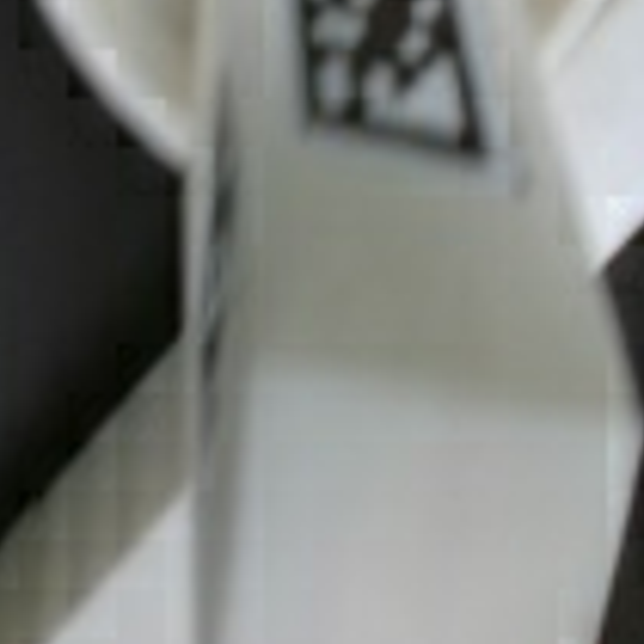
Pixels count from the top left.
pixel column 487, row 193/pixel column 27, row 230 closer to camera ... pixel column 487, row 193
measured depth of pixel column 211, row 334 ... 10.6 centimetres
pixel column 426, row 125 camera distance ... 10.3 centimetres
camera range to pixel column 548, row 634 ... 9.7 centimetres
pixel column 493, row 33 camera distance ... 11.3 centimetres
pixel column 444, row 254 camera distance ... 9.5 centimetres
